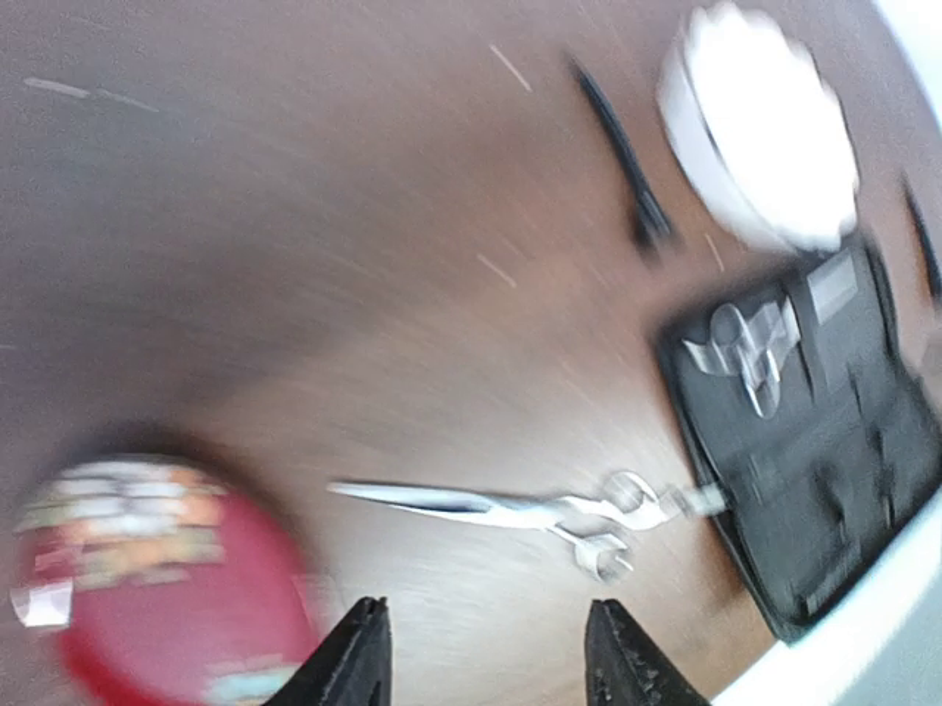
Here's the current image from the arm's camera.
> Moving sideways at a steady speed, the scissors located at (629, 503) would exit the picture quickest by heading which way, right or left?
right
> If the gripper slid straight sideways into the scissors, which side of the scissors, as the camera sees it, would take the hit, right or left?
left
